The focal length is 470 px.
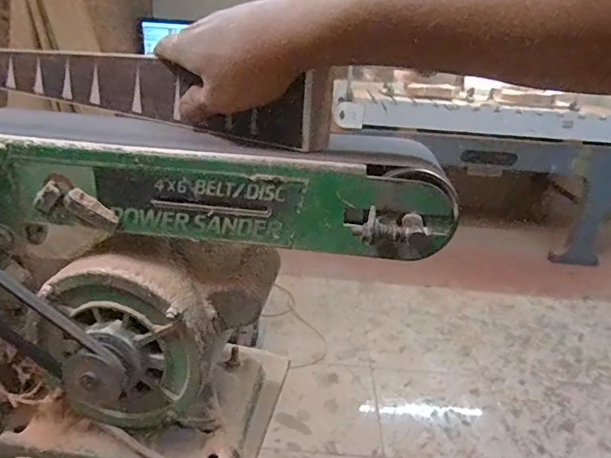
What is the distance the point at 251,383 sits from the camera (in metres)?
0.468

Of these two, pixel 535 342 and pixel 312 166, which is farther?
pixel 535 342

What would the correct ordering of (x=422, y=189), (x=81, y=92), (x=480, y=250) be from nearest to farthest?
(x=422, y=189)
(x=81, y=92)
(x=480, y=250)

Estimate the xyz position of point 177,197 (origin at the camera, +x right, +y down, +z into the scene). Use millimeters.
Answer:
(-86, -21, 317)

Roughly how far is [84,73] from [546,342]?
6.287ft

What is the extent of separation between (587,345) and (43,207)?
2044 mm

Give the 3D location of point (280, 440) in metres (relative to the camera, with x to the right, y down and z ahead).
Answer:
(-0.071, 0.596, 1.313)

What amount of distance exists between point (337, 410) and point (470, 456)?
0.390 metres

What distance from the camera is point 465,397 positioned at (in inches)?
60.06

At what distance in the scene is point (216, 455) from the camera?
384mm

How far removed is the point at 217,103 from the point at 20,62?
0.330 metres

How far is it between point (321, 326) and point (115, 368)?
1549 millimetres

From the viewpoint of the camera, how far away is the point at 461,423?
141.9 cm

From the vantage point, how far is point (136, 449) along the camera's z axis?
0.369 meters

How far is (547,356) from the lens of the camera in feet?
5.774

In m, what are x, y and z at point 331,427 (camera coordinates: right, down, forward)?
(0.075, 0.577, 1.360)

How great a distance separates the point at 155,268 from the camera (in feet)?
1.138

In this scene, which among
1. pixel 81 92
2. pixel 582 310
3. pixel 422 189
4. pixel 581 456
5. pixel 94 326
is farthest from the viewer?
pixel 582 310

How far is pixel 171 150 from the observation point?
0.312 m

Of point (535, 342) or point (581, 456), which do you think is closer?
point (581, 456)

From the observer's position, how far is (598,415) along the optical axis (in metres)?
1.490

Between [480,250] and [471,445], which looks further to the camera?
[480,250]
